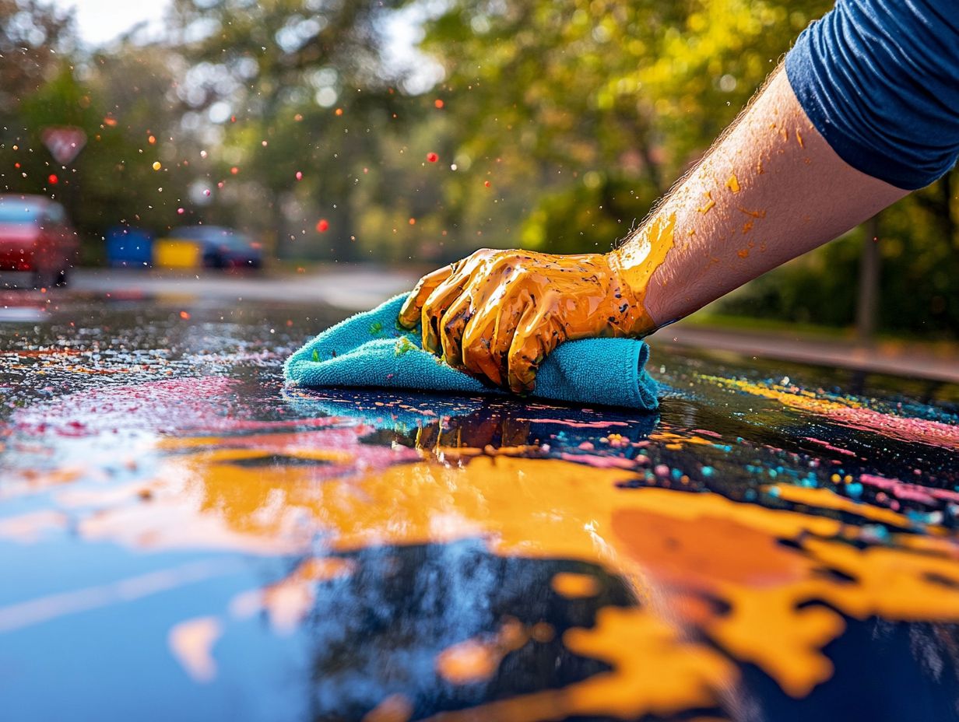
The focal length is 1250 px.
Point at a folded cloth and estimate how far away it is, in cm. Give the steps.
Pixel: (422, 369)
Edges: (296, 352), (655, 383)
Size in the image = sqrt((655 - 296)**2 + (383 - 352)**2) = 360 px
True size ~ 26.0 cm
Depth = focal length * true size / size in the image = 1250 * 26.0 / 360 = 90.3 cm
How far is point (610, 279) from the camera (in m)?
0.926
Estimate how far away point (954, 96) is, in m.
0.771
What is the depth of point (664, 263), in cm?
90.7
